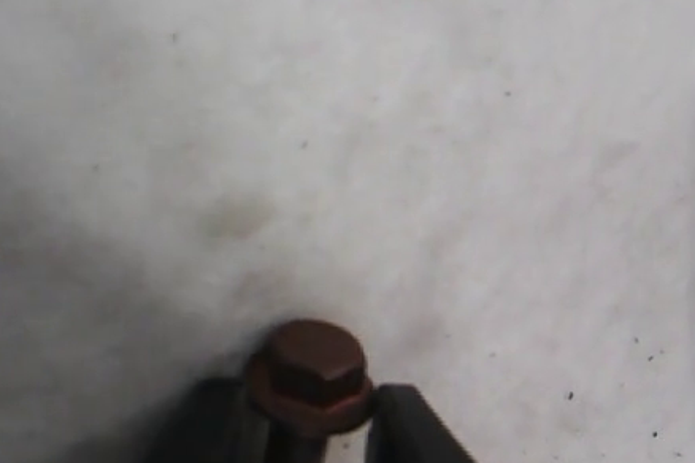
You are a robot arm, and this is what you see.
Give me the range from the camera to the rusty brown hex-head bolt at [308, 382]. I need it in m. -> The rusty brown hex-head bolt at [308, 382] appears at a camera distance of 0.105 m.
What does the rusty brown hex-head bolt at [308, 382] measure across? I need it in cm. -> The rusty brown hex-head bolt at [308, 382] measures 1.6 cm across.
